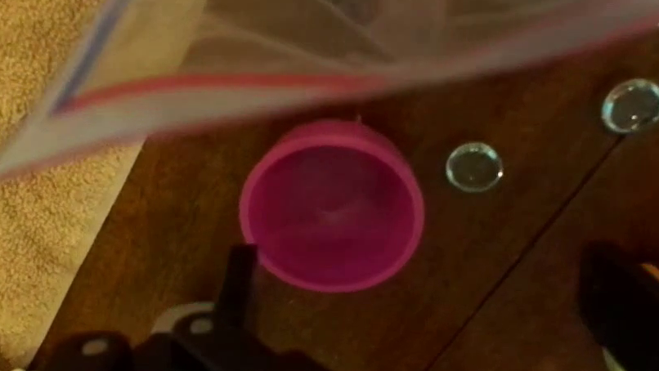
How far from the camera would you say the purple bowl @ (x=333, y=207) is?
It's about 219 millimetres away.

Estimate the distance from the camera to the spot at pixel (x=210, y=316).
Roughly 119 millimetres from the viewpoint.

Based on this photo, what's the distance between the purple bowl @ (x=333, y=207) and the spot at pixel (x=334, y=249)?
I'd say 15 millimetres.

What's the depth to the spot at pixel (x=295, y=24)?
About 192 millimetres from the camera.

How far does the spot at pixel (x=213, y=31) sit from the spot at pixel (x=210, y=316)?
~107 millimetres

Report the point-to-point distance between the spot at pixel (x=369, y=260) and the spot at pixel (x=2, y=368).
Roughly 195 millimetres.

